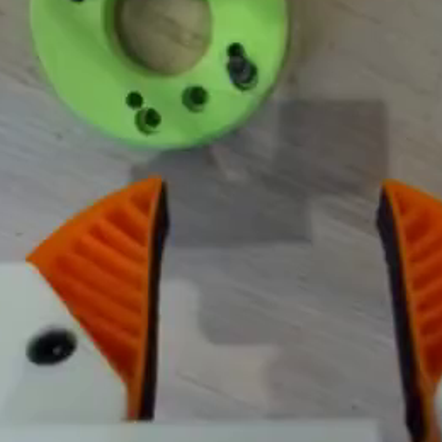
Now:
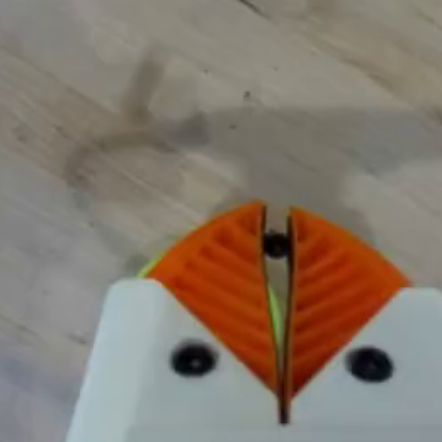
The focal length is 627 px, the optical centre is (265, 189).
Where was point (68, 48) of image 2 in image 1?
out of view
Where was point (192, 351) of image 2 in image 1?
on the gripper
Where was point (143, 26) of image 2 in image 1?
out of view
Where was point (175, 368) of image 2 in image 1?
on the gripper
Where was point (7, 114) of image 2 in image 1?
out of view
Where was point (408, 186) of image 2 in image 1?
out of view
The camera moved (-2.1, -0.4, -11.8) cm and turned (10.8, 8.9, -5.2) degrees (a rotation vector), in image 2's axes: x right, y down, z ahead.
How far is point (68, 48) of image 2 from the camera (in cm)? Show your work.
In image 1: out of view, so can't triangulate
Depth ≈ 33.7 cm
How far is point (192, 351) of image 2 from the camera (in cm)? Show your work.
In image 1: it moves with the camera, so can't triangulate
Depth ≈ 15.0 cm
